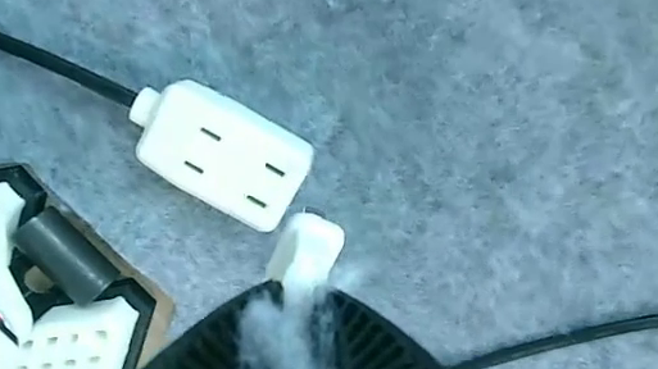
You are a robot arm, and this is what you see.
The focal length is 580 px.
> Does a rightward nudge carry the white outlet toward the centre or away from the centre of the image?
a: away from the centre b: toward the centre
b
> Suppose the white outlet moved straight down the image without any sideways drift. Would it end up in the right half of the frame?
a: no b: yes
a
